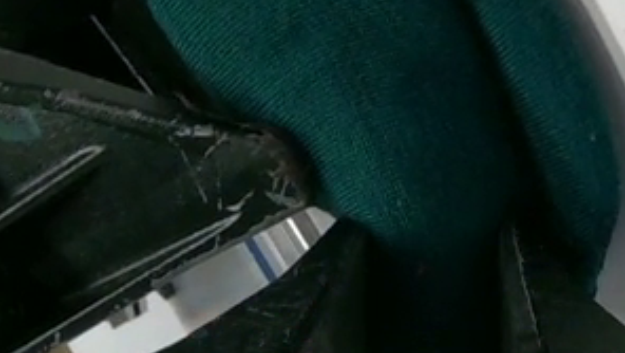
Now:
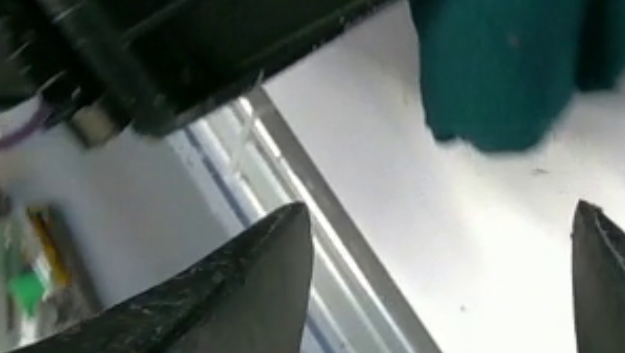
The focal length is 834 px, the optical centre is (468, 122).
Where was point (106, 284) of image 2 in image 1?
hidden
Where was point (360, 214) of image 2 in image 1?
hidden
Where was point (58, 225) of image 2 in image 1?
hidden
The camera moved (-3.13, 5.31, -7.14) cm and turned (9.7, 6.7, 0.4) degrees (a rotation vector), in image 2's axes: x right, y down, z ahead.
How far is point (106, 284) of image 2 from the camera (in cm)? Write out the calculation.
Same point in image 1: hidden, so can't triangulate
Depth by eye ≈ 65.6 cm
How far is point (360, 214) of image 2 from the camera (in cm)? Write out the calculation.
Same point in image 1: hidden, so can't triangulate
Depth by eye ≈ 33.1 cm
